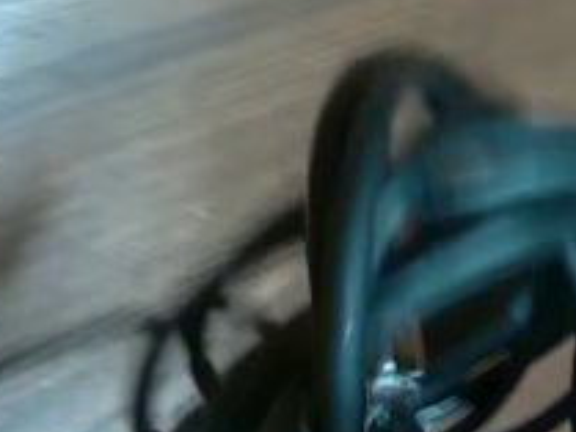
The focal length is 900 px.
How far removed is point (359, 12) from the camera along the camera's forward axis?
0.312 m

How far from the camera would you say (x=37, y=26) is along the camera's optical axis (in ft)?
0.864

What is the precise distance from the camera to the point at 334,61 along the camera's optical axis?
1.014ft

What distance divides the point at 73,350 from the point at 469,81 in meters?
0.172

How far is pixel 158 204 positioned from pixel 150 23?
5.7cm

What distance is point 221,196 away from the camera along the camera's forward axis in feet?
0.973

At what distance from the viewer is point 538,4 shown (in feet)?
1.144

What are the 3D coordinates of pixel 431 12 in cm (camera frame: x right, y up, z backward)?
(5.4, 7.6, -32.5)

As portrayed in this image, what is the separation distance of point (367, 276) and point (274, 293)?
0.221 meters

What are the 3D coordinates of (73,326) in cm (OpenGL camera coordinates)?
(-6.4, -3.2, -28.0)

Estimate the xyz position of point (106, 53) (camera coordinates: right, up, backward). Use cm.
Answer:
(-5.5, 5.0, -27.4)

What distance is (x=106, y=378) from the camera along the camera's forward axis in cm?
28.6

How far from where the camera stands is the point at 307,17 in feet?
0.994

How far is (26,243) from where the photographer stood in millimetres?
270

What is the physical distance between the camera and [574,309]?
136 mm
